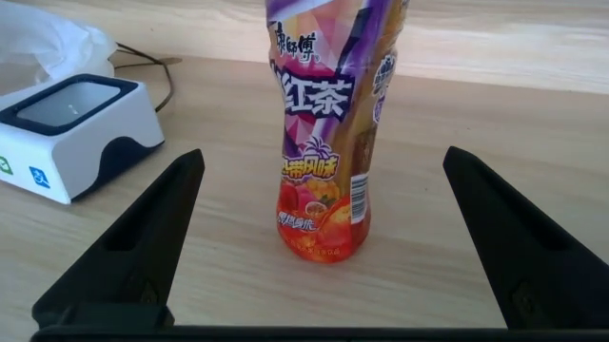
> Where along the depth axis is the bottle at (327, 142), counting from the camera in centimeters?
Approximately 15.4 cm
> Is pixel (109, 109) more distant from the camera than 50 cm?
No
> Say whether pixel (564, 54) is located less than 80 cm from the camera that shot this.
Yes
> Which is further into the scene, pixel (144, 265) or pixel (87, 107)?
Pixel (87, 107)
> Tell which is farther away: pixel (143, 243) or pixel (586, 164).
Pixel (586, 164)
